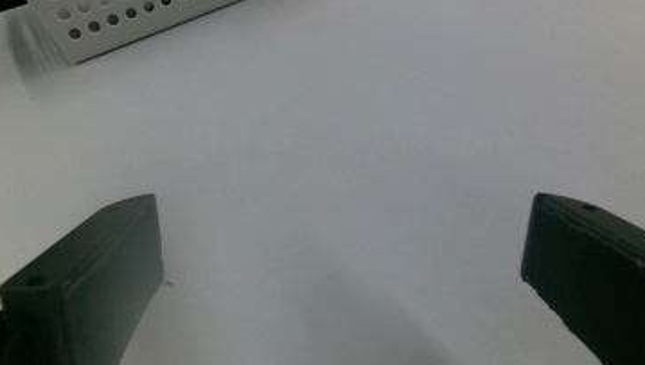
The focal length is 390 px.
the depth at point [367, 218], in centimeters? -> 17.7 centimeters
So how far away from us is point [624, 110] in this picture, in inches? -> 8.2 inches
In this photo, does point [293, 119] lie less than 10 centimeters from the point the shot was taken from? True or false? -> False
